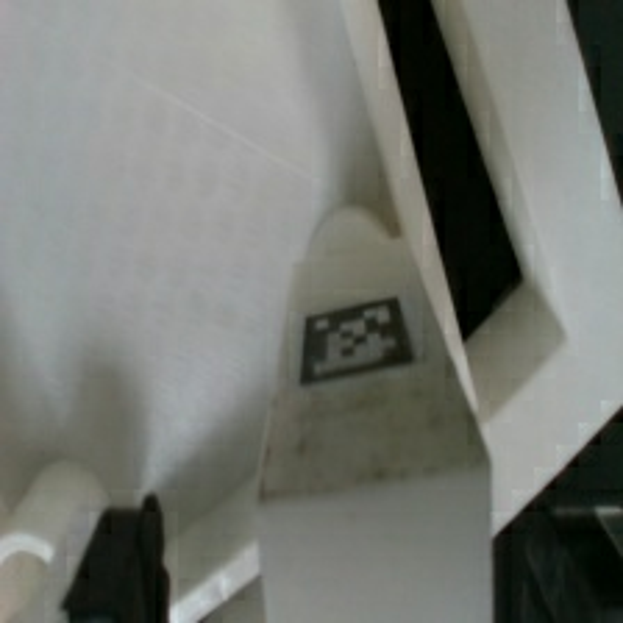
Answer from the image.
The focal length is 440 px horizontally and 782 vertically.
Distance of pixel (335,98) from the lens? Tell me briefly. It's about 130 mm away.
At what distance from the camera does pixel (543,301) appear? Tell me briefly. I'd estimate 120 mm.
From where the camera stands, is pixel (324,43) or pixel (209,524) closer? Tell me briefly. Pixel (324,43) is the nearer one.
